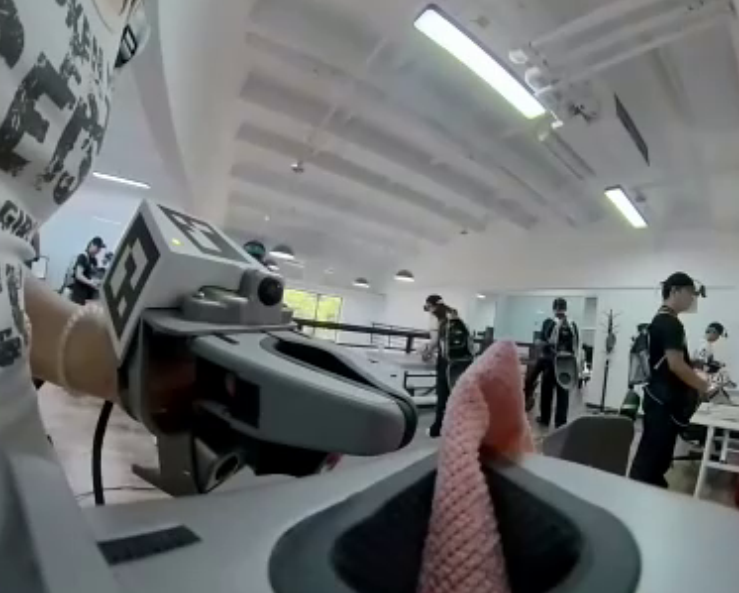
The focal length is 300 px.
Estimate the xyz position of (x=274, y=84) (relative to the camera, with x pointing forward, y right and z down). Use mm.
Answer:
(3228, -1272, -2467)

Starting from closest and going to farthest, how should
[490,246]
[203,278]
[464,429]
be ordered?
[464,429]
[203,278]
[490,246]

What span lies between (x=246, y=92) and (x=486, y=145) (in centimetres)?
308.6

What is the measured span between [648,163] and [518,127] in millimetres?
1526

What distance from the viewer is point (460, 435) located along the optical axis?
93mm

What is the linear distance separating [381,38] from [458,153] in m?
1.921

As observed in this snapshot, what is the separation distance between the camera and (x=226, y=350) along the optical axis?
12.4 cm

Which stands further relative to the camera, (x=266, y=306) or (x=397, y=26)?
(x=397, y=26)

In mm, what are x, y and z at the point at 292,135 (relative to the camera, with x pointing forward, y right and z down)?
(4192, -1221, -2296)

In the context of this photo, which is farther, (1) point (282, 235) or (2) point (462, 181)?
(1) point (282, 235)

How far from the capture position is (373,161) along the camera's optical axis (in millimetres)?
4487

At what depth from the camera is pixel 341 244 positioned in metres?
6.221

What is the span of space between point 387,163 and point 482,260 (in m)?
2.685

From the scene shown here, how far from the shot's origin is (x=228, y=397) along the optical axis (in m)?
0.126

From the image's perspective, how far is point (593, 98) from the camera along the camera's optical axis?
1.672m

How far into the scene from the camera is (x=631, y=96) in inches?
63.72

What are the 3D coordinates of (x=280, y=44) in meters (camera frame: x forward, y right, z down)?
(2.450, -1.014, -2.357)

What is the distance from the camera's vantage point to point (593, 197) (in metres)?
3.689

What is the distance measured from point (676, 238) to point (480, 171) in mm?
3543

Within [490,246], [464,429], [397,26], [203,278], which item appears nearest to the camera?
[464,429]

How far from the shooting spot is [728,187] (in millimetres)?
1789

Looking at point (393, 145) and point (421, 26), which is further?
point (393, 145)

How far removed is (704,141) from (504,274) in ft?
13.525
